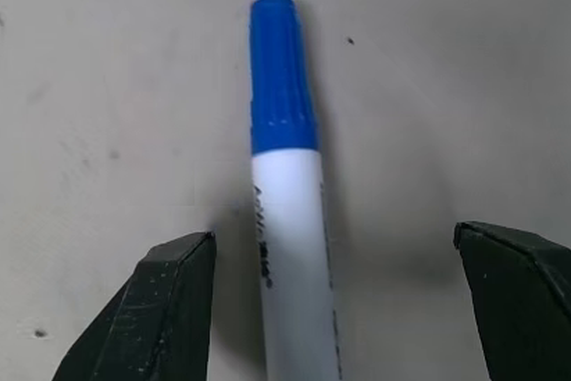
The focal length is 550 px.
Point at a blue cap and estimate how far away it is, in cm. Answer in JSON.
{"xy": [285, 124], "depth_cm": 10.6}
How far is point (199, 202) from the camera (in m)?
0.117
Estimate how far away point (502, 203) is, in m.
0.118
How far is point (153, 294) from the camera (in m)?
0.075
